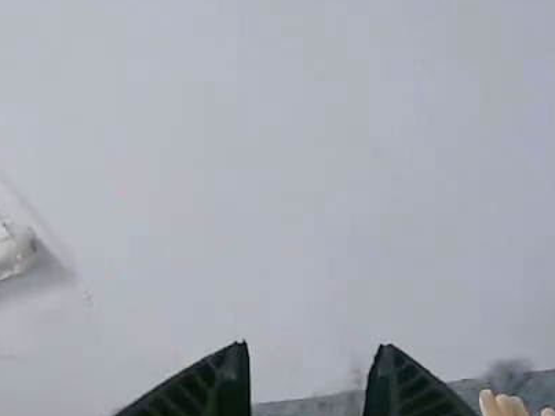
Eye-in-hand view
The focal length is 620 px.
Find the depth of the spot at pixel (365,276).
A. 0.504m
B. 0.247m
A

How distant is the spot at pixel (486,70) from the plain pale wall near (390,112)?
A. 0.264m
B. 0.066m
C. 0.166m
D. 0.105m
B

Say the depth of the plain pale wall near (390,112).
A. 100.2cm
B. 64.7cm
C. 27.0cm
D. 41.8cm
D

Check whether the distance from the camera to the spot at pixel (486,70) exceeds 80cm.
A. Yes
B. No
B

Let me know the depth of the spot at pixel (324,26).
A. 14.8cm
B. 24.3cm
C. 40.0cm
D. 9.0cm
C

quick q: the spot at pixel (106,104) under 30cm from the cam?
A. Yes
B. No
B

